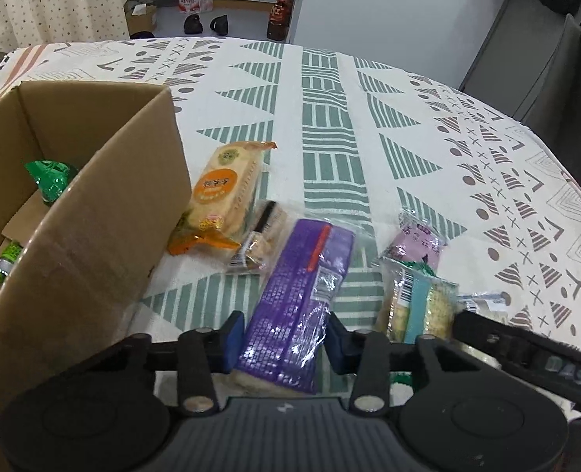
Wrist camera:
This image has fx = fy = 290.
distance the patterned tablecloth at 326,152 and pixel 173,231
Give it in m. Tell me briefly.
Around 0.163 m.

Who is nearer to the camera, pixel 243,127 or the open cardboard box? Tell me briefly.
Closer: the open cardboard box

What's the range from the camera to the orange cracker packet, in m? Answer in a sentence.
The orange cracker packet sits about 0.188 m away.

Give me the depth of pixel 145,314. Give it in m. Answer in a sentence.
It's 0.154 m away.

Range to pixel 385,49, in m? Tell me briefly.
1.169 m from the camera.

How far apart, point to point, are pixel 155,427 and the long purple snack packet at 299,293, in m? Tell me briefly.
0.113 m or so.

